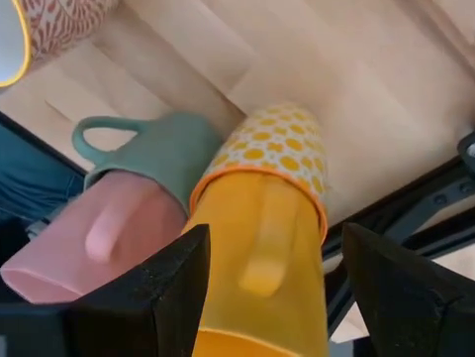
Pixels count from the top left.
Q: How far is the mug at column 0, row 36 from the fingertips, broken down into sideways, up-down and forward-back?
A: 143 mm to the left, 68 mm up, 89 mm forward
